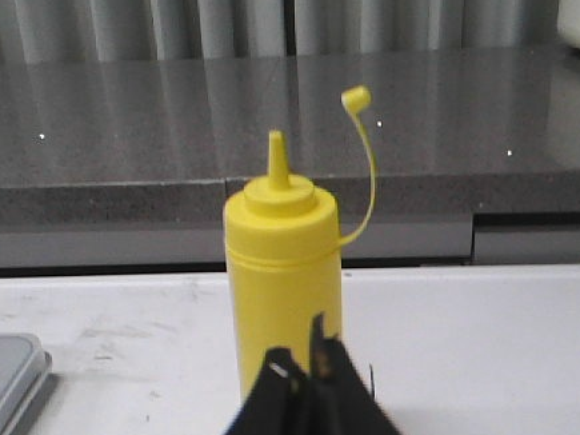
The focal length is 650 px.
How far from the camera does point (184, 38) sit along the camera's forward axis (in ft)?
3.658

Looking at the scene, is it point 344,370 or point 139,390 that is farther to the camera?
point 139,390

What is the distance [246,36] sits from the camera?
1.081 metres

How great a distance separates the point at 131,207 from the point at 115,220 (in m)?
0.021

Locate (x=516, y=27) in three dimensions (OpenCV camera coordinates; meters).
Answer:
(0.362, -0.303, 1.052)

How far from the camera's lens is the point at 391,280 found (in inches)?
23.13

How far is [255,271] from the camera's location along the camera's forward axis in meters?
0.329

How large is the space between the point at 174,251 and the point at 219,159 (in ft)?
0.322

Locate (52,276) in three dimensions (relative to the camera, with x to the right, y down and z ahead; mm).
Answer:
(-229, 57, 637)

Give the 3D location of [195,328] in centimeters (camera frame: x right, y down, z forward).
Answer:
(-7.7, 9.1, 53.5)

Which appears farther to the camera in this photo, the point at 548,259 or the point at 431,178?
the point at 548,259

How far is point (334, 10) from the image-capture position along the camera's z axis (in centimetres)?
106.7

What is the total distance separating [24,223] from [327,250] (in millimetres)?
378

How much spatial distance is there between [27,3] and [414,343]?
0.847 m

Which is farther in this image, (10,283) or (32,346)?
(10,283)

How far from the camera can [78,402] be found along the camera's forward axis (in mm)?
462

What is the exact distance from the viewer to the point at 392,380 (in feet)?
1.514

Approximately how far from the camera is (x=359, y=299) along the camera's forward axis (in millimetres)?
561

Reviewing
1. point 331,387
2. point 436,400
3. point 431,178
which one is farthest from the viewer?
point 431,178

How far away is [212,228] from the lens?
0.612 m

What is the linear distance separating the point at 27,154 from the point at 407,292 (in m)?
0.406

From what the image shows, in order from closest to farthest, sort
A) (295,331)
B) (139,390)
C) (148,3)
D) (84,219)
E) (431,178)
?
(295,331), (139,390), (431,178), (84,219), (148,3)

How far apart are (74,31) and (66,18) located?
0.026m
